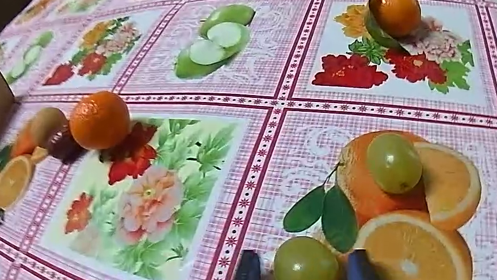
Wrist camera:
The green grape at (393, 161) is the target; the vertical direction the small orange fruit at (393, 5) needs to travel in the image is down.
To bring the green grape to the horizontal middle of the image, push it to the left.
